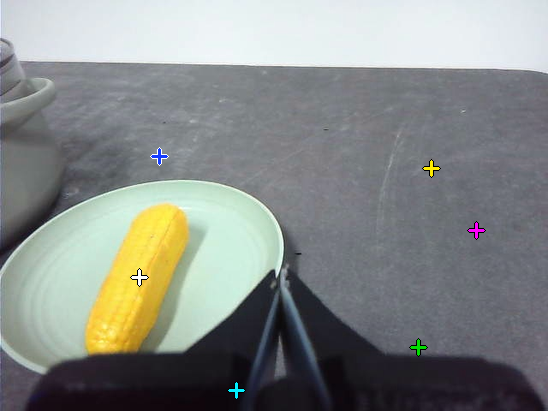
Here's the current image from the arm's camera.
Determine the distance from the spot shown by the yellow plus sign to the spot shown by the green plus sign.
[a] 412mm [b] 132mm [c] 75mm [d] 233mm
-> [d]
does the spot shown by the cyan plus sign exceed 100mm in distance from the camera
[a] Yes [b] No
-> [b]
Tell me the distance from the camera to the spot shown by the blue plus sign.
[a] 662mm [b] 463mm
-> [b]
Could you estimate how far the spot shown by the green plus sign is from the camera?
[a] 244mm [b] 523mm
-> [a]
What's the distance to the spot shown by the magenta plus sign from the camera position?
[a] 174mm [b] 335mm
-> [b]
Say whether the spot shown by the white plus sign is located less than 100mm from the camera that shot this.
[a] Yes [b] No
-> [b]
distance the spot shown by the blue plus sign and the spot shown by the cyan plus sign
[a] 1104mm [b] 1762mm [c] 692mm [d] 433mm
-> [d]
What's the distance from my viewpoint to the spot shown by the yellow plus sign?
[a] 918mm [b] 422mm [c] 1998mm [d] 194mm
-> [b]
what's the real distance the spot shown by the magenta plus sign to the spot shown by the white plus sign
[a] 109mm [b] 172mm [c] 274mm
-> [c]
